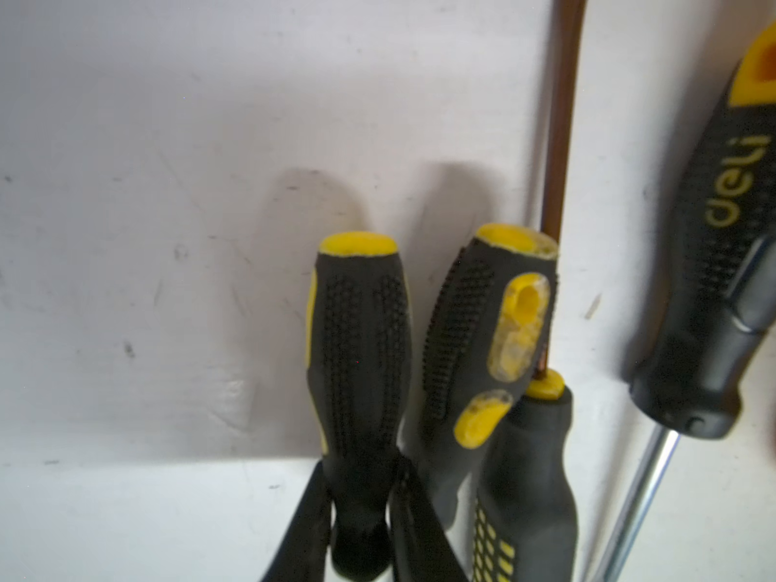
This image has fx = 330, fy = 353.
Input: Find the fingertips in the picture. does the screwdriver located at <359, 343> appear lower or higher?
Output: higher
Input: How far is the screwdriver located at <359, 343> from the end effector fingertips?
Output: around 49 millimetres
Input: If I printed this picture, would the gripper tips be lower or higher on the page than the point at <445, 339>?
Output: lower
